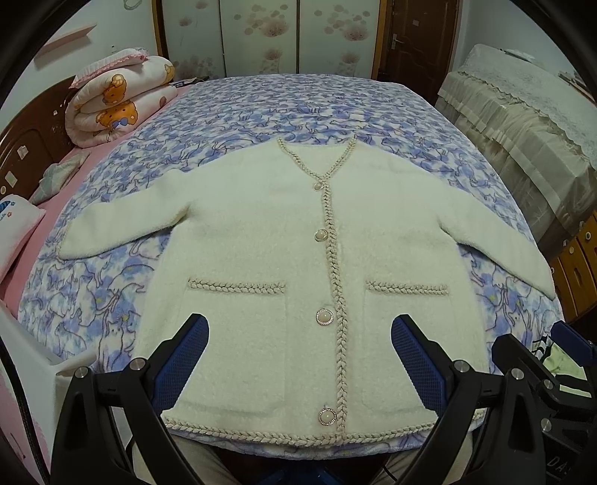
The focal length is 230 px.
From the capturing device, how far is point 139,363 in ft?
0.214

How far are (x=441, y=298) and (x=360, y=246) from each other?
0.161 meters

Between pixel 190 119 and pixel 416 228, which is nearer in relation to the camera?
pixel 416 228

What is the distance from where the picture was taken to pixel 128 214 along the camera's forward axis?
413 mm

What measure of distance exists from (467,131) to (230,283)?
1690 mm

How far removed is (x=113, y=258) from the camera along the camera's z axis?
34.9 cm

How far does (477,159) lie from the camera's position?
1.860 ft

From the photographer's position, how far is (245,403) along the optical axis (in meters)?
0.228

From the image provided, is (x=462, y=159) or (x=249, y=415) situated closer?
(x=249, y=415)

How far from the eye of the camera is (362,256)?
0.350 m

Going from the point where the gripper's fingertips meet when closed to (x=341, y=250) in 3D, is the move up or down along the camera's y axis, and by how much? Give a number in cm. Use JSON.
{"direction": "up", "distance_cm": 4.0}

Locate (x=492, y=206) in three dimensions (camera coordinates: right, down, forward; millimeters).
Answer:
(524, -127, 442)

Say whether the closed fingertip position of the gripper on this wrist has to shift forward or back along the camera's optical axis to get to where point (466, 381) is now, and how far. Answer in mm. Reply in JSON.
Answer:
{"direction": "back", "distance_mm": 76}

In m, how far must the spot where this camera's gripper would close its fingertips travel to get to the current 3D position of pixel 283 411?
0.180

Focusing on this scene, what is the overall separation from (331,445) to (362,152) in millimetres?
594

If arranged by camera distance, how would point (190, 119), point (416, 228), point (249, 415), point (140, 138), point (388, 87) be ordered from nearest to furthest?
point (249, 415), point (416, 228), point (140, 138), point (190, 119), point (388, 87)

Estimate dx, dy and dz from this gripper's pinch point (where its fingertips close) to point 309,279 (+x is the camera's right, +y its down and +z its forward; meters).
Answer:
(0.018, 0.002, 0.195)

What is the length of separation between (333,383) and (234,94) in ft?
4.135

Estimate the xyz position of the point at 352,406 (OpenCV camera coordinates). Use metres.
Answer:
(0.067, 0.186, 0.229)

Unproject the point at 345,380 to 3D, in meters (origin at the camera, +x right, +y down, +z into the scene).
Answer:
(0.059, 0.155, 0.245)

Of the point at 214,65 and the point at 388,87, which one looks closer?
the point at 388,87

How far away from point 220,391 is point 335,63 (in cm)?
236.1

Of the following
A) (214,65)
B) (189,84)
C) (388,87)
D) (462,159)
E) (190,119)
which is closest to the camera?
(462,159)

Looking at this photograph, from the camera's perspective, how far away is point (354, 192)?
44.1 cm

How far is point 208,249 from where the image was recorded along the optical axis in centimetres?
35.9

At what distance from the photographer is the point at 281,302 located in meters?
0.306

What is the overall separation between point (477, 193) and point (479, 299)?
0.321m
